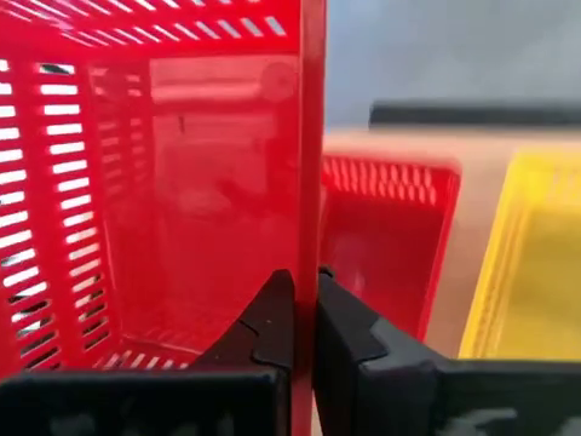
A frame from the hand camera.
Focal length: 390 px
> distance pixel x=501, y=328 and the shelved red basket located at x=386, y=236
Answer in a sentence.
It's about 93 mm.
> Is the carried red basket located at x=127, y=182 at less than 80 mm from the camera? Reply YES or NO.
NO
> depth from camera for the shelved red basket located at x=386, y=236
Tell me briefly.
Looks like 297 mm.
